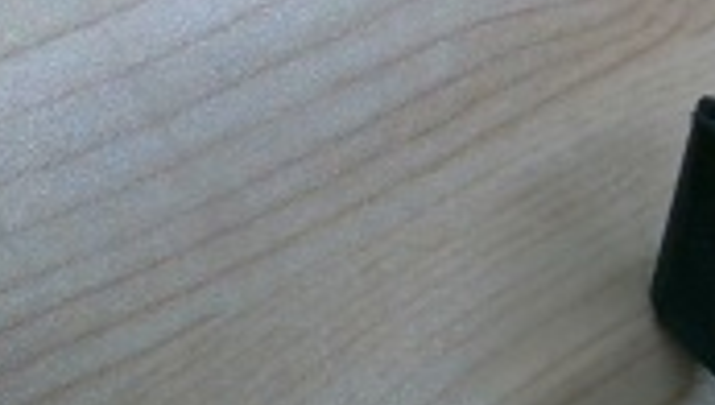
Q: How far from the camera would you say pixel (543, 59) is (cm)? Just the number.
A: 11.4
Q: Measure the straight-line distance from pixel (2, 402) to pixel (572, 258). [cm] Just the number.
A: 6.3
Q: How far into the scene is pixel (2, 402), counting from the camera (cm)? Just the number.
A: 8.7
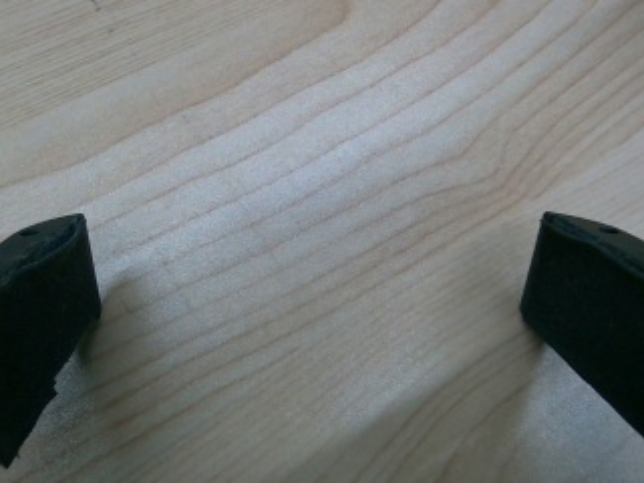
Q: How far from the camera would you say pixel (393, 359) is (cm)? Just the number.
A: 9.4
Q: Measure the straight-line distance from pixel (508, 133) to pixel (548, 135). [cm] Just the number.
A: 1.1
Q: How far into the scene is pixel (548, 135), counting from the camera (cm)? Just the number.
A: 12.1
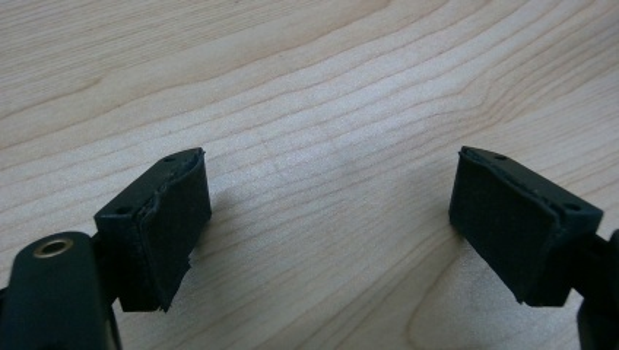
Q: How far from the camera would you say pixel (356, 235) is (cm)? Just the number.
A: 9.9
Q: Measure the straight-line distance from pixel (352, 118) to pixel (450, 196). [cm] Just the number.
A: 4.3
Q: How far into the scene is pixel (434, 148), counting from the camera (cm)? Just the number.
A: 11.2
